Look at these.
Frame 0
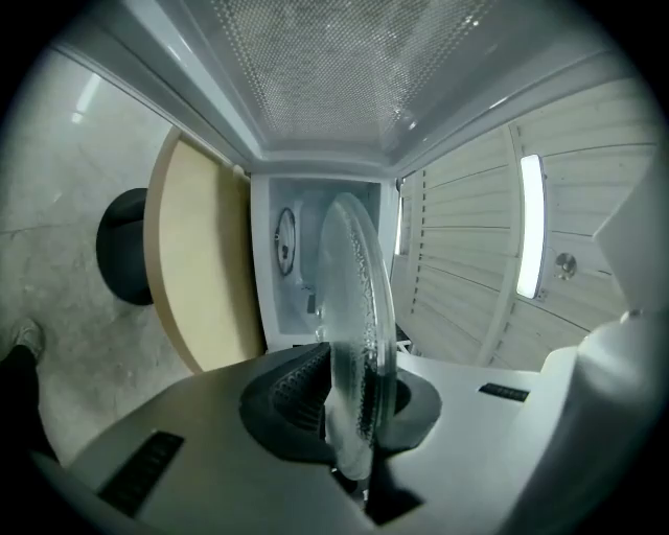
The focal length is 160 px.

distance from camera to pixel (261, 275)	271 millimetres
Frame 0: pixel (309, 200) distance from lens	491 millimetres
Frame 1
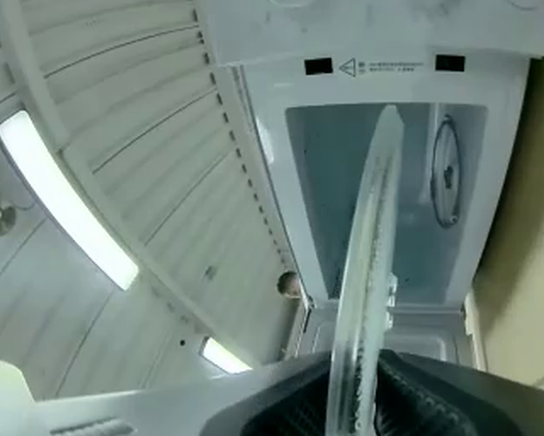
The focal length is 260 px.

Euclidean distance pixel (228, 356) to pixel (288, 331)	2149 millimetres
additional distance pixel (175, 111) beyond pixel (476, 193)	2590 millimetres
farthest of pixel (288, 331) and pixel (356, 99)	Pixel (288, 331)
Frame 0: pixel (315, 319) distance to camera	367 millimetres
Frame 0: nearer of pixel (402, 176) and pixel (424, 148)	Pixel (424, 148)
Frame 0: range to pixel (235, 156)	160 millimetres
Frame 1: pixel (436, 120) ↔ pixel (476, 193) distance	290 millimetres
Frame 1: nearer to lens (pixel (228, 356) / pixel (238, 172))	Pixel (228, 356)
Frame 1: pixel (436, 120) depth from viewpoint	418 millimetres
